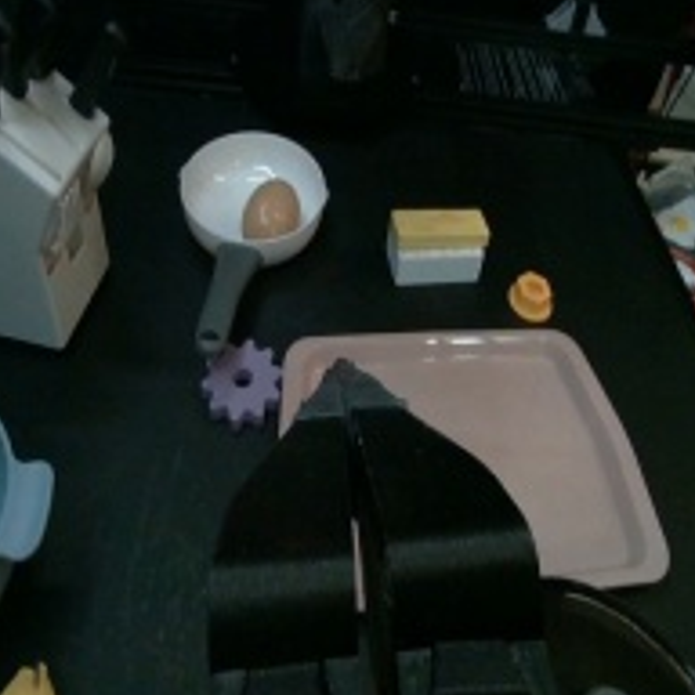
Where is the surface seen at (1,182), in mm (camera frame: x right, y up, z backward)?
(-190, 68, -302)

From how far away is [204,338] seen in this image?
34.7 centimetres

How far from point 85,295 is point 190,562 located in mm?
169

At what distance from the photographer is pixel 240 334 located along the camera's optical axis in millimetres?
394

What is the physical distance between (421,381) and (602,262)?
0.195m

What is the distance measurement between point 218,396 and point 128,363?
2.69 inches

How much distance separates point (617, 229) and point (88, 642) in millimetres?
463

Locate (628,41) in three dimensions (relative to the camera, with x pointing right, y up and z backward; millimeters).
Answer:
(344, 282, -687)

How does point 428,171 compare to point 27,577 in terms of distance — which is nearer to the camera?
point 27,577

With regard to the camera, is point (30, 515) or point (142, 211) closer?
point (30, 515)

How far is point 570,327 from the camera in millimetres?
427

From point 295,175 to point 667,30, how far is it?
1.753 feet

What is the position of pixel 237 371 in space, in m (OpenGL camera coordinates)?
(-0.071, -0.011, -0.367)

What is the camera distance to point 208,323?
1.146ft

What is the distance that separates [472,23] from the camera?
2.266ft

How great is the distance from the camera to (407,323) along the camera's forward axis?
41.6cm

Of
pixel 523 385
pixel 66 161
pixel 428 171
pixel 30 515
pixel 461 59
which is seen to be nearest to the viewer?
pixel 30 515

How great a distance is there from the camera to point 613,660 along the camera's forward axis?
232 millimetres

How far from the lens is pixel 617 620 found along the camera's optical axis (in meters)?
0.240

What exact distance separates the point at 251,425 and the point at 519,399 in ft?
0.578

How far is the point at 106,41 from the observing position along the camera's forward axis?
0.306 metres

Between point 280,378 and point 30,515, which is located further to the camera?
point 280,378

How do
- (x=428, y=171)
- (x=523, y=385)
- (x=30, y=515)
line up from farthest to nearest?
(x=428, y=171), (x=523, y=385), (x=30, y=515)
